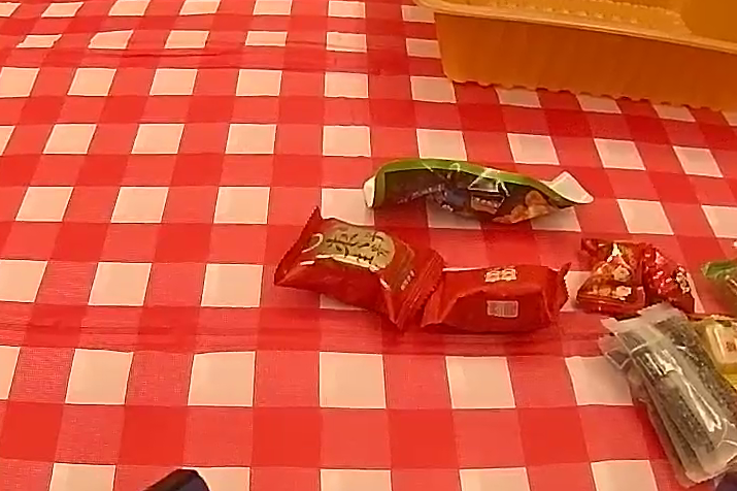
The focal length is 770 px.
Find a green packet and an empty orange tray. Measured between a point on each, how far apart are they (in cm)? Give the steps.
Green packet: pixel (472, 184), depth: about 38.6 cm
Empty orange tray: pixel (731, 5), depth: about 55.9 cm
Difference across the image: about 27.2 cm
Depth difference = 55.9 - 38.6 = 17.3 cm
Distance = sqrt(difference across the image^2 + depth difference^2) = sqrt(27.2^2 + 17.3^2) = 32.2 cm
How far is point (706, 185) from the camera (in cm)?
46.3
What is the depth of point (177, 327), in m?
0.330
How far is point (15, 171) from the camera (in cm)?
38.3
